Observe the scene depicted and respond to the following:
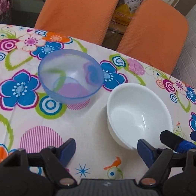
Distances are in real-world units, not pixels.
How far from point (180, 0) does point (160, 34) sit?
0.59 m

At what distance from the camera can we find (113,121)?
0.23 meters

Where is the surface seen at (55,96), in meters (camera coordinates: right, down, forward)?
(-0.056, -0.003, 0.177)

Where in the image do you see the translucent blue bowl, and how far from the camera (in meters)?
[70,77], 0.249 meters

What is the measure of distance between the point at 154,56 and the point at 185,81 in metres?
0.29

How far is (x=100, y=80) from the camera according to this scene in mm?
210

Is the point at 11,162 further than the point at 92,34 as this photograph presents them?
No

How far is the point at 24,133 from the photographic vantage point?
0.17m

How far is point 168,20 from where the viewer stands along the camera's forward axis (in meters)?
0.62

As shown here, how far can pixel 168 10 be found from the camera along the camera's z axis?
58.7 cm

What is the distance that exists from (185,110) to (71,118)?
29.4 cm

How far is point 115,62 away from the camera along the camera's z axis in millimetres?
318

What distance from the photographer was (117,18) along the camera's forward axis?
92.0cm

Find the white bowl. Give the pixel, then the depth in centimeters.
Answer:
[139, 114], 24.5 centimeters

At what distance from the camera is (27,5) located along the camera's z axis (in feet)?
3.31

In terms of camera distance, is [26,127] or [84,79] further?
[84,79]

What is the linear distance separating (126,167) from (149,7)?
2.438 feet

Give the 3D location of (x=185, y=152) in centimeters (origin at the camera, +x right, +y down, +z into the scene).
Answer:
(9.4, 5.8, 12.0)

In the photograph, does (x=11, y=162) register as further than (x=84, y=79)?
No
